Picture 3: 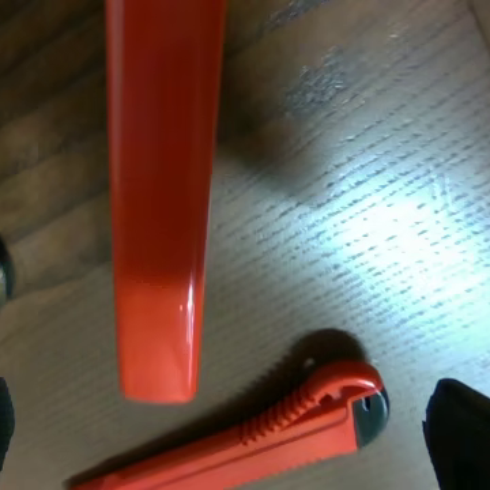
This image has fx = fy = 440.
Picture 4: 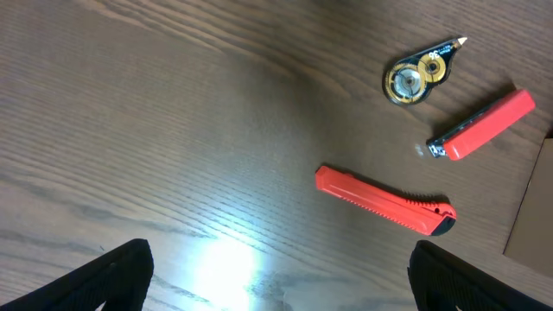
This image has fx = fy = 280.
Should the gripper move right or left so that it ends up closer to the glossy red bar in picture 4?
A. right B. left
A
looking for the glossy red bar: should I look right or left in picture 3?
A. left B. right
A
